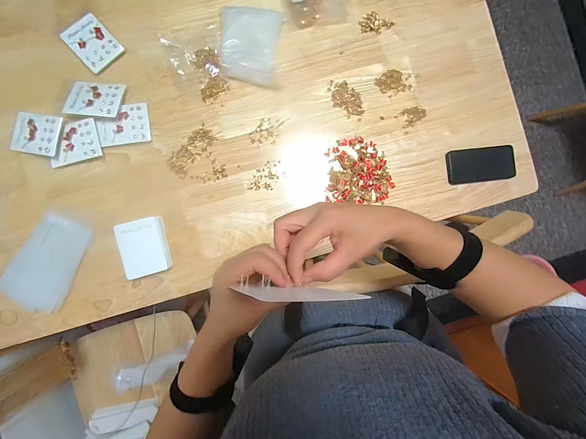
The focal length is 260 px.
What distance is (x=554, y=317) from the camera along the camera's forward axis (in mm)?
241

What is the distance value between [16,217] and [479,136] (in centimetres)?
101.3

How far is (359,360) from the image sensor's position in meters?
0.260

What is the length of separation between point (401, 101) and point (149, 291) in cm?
68.3

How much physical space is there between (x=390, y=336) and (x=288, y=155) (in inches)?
15.53

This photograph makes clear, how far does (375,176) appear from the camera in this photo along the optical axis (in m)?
0.569

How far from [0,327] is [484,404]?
80.3cm

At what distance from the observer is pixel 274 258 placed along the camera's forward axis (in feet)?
0.839

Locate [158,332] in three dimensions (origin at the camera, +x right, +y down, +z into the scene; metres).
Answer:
(-0.430, 0.364, 0.835)

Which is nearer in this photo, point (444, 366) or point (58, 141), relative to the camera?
point (444, 366)

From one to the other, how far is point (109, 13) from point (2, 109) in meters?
0.330

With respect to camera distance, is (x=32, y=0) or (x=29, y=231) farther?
(x=32, y=0)

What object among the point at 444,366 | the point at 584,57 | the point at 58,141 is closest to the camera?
the point at 444,366

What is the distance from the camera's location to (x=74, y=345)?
0.824 m

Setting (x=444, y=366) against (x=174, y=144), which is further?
(x=174, y=144)

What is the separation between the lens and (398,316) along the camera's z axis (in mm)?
408

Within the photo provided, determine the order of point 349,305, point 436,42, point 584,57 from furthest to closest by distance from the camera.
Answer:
point 584,57 > point 436,42 > point 349,305

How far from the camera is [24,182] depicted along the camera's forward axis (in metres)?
0.538

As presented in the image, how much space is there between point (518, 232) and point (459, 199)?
0.490 ft

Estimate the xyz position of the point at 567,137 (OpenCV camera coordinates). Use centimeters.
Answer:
(150.4, -45.1, 142.5)

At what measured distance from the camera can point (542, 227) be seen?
140.8 centimetres

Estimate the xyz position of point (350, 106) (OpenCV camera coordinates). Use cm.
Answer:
(12.8, -24.9, 57.5)

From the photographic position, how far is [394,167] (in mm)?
579
